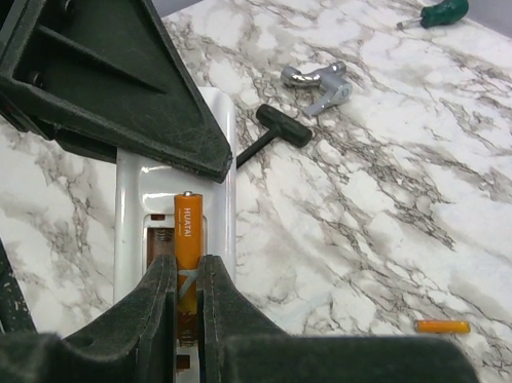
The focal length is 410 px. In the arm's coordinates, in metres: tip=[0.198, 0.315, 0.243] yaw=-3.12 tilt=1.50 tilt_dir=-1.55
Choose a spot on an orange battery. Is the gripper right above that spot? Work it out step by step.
Orange battery: pixel (189, 202)
Going straight down, the gripper lands at: (190, 265)
Gap right in the picture ≈ 0.002 m
Gap up in the picture ≈ 0.013 m
Picture right, in the arm's axes = (cos(yaw), sin(yaw)) = (cos(-3.12), sin(-3.12)) = (-1.000, -0.022)
Picture up, in the arm's axes = (-sin(yaw), cos(yaw)) = (0.022, -1.000)
Move = gap right × picture right + gap up × picture up = 0.002 × (-1.000, -0.022) + 0.013 × (0.022, -1.000) = (-0.002, -0.013) m
New position = tip + move = (0.198, 0.315) + (-0.002, -0.013) = (0.196, 0.302) m
Length of the move = √((-0.002)² + (-0.013)²) = 0.013 m
Lined up (within 0.02 m)? 0.013 < 0.02, so yes
